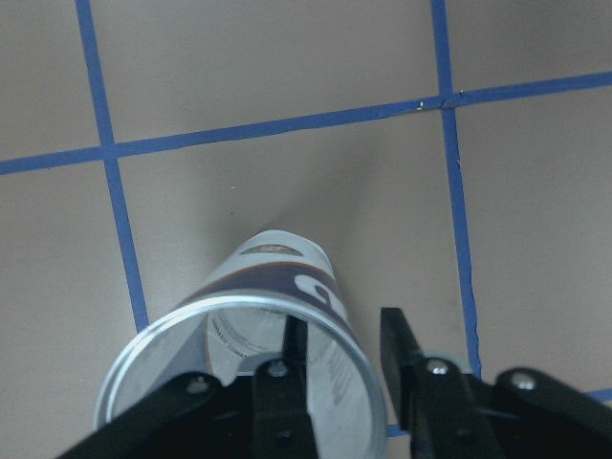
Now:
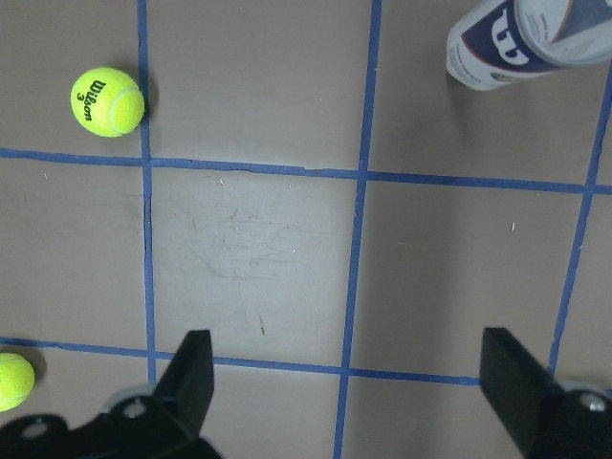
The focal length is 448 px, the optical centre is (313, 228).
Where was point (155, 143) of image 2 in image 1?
out of view
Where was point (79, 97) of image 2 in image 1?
out of view
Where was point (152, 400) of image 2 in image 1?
on the gripper
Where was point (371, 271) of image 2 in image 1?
out of view
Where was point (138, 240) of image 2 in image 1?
out of view
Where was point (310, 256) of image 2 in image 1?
out of view
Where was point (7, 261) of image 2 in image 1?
out of view
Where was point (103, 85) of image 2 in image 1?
out of view
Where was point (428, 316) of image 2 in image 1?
out of view
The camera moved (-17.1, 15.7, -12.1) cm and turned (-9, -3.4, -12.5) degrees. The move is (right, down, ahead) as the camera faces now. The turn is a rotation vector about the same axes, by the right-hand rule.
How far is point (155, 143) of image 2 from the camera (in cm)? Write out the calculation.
In image 1: out of view, so can't triangulate
Estimated depth ~ 48.7 cm
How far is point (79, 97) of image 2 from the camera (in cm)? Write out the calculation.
In image 1: out of view, so can't triangulate
Estimated depth ~ 42.2 cm
